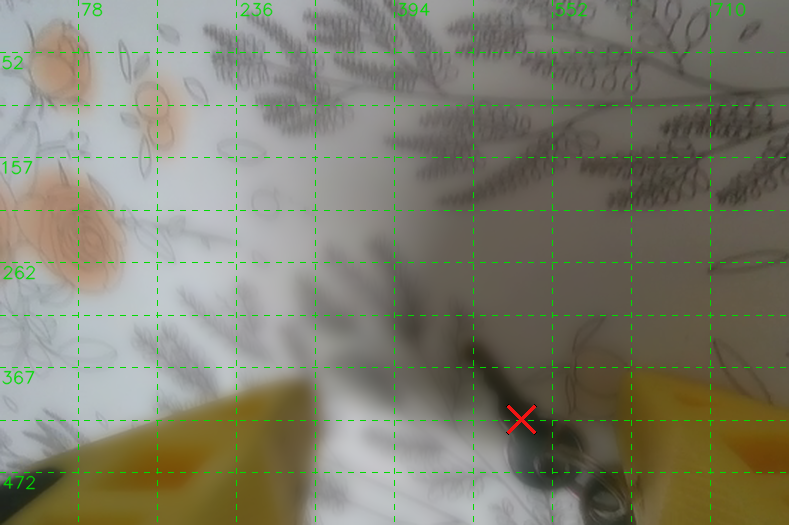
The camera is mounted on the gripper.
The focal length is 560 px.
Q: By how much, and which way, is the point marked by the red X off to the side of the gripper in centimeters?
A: right 1.0
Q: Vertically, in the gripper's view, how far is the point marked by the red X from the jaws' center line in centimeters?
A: down 0.8
